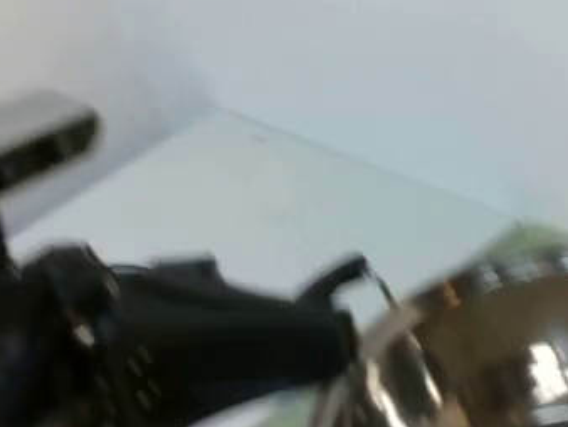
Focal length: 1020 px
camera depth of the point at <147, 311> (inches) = 12.2
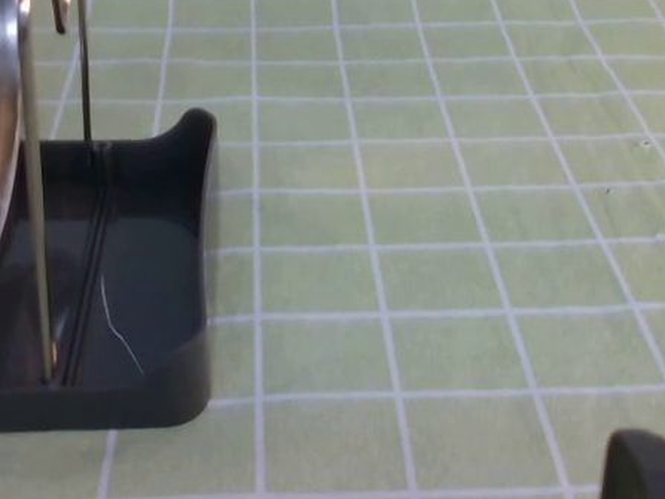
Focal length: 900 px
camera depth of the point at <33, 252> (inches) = 15.0
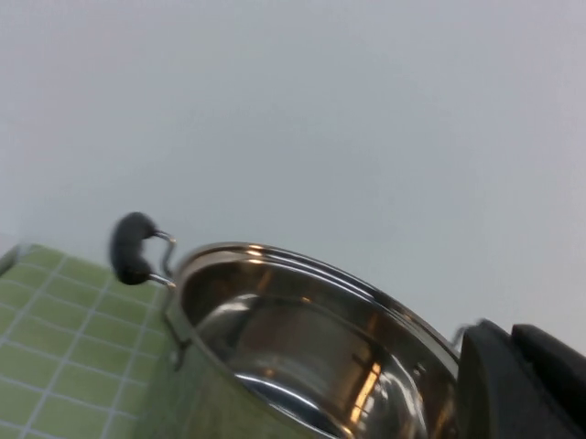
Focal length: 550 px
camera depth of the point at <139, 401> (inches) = 17.3
